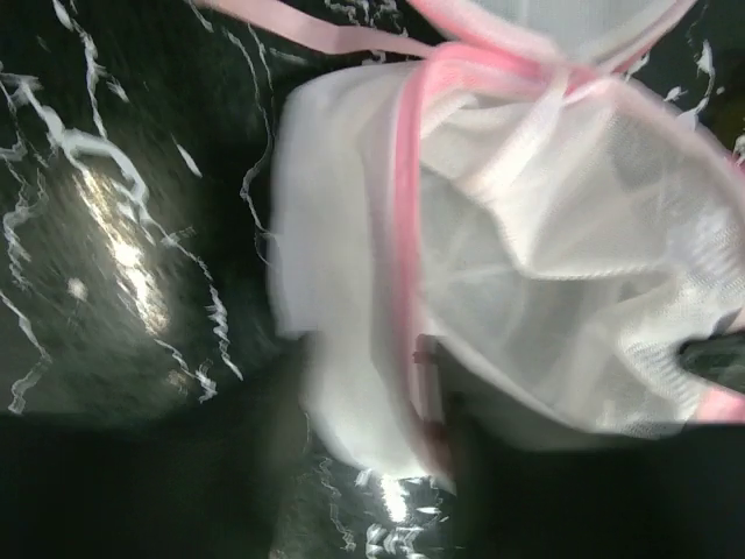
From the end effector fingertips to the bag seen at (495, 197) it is 0.07 metres.
